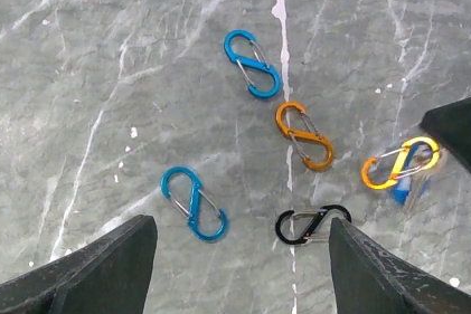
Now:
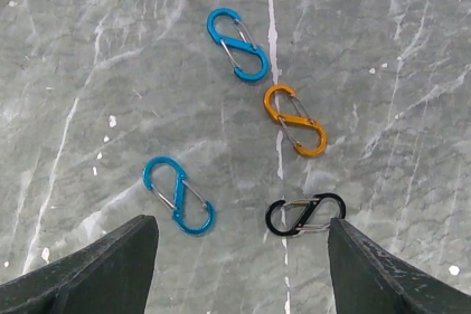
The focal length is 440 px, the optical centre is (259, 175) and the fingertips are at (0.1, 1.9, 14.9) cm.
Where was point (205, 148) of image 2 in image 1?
[219, 159]
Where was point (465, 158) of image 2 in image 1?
[466, 175]
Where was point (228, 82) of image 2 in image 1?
[243, 98]
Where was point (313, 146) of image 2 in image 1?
[321, 161]
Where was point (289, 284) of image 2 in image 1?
[296, 290]
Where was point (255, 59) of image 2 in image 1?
[268, 78]
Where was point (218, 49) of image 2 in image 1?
[234, 68]
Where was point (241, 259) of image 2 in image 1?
[251, 266]
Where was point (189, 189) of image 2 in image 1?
[204, 197]
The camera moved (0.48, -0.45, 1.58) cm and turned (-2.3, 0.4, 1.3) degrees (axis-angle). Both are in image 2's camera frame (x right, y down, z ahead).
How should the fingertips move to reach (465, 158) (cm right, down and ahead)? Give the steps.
Same point in image 1: (466, 175)
Lens distortion: small
With the camera's turn undone = (466, 175) rotated by (2.3, -0.4, -1.3) degrees = (462, 153)
Parallax in y = 153 − 158 = -5 px, too small to triangulate
Depth by eye ≈ 30.6 cm
Right of the camera ≈ 14.5 cm
Down from the camera ≈ -1.2 cm
From the fingertips = (right, down, depth) − fingertips = (14.5, -1.2, 30.6) − (0.1, 1.9, 14.9) = (14.4, -3.1, 15.7) cm
Between the fingers? no
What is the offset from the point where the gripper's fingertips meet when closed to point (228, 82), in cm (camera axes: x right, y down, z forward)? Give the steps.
Same point in image 1: (243, 98)
Lens distortion: small, but there's too little parallax to triangulate reliably
Depth by eye ≈ 27.5 cm
Right of the camera = (x − centre x) × depth / focal length = (228 − 259) × 27.5 / 440 = -1.9 cm
Down from the camera = (y − centre y) × depth / focal length = (82 − 175) × 27.5 / 440 = -5.8 cm
From the fingertips = (right, down, depth) − fingertips = (-1.9, -5.8, 27.5) − (0.1, 1.9, 14.9) = (-2.0, -7.7, 12.6) cm
Between the fingers? no
